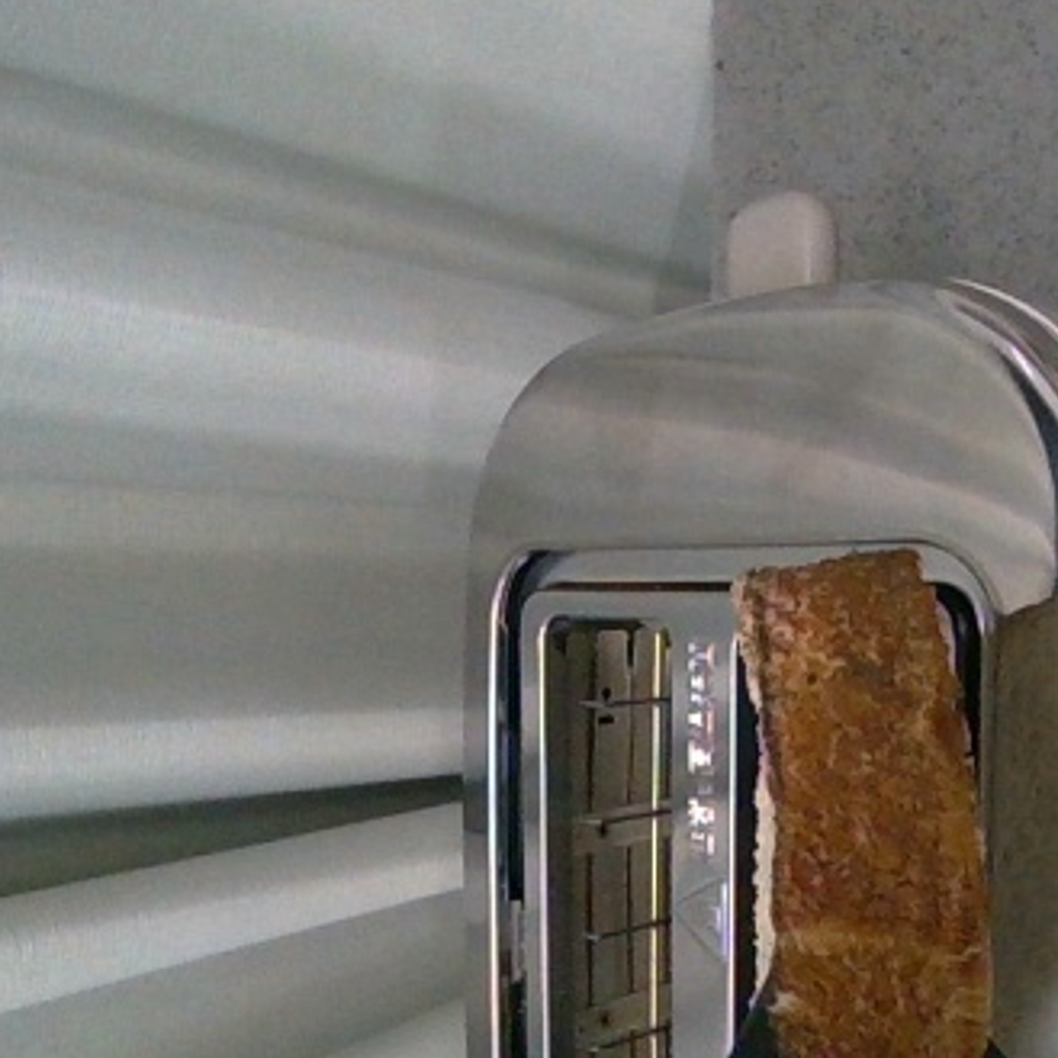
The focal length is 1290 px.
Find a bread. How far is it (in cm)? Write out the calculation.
Position in the image: (873, 892)
Endpoints: (761, 919), (985, 898)
Apparent size = sqrt((985 - 761)^2 + (919 - 898)^2) = 225 px
Real size ≈ 1.4 cm
Distance = focal length * real size / apparent size = 1290 * 1.4 / 225 = 8.0 cm
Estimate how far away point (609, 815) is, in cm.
26.6
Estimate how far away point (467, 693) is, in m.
0.275
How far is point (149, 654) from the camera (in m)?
0.348
